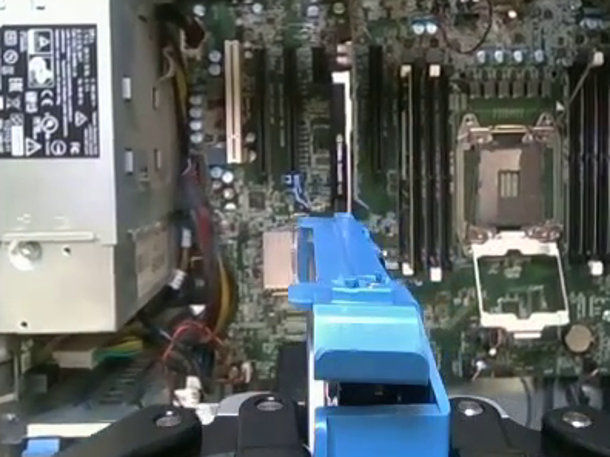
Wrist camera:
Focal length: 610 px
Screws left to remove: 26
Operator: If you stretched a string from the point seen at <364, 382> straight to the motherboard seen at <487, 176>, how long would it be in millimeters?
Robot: approximately 360 mm
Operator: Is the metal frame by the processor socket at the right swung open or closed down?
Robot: Swung open
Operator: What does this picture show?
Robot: It shows the inside of an opened desktop computer from above, with a green circuit board, a metal box on the left, and a blue plastic part in front.
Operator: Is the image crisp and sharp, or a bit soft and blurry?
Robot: A bit soft and blurry
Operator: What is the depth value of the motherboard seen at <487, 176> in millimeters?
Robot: approximately 434 mm
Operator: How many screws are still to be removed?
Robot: 26 screws
